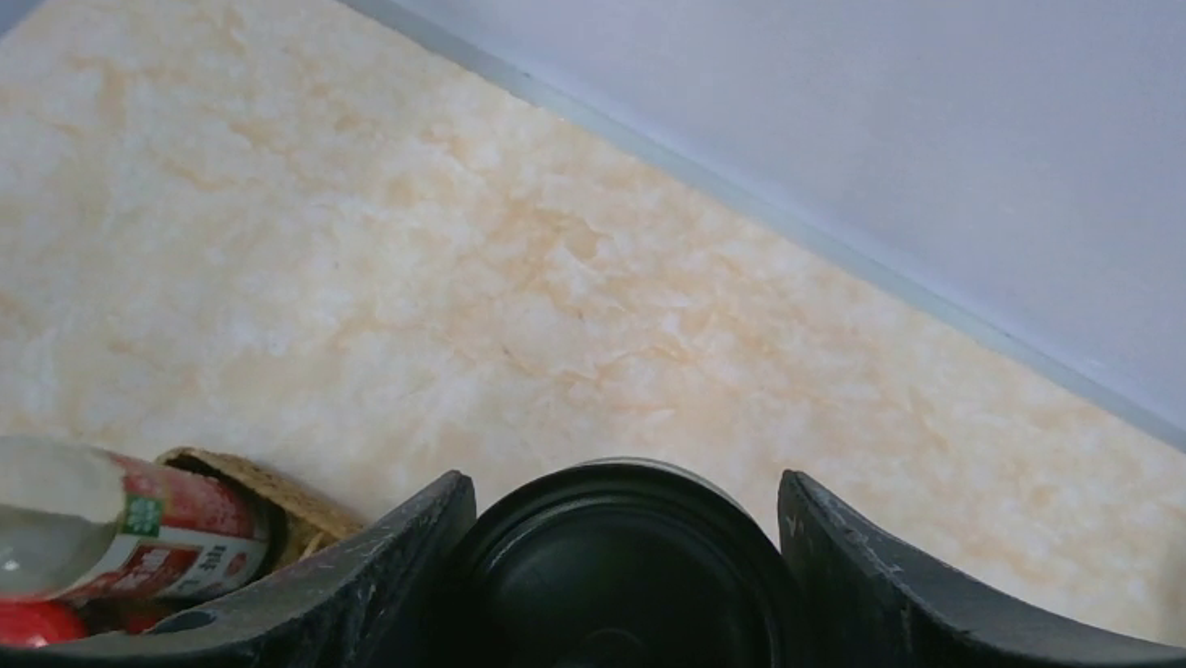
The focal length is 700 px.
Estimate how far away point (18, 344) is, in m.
0.458
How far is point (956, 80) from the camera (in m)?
0.347
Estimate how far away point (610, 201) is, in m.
0.515
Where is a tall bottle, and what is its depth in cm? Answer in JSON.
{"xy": [91, 522], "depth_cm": 27.0}
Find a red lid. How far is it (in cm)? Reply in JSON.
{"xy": [29, 626], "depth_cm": 28.3}
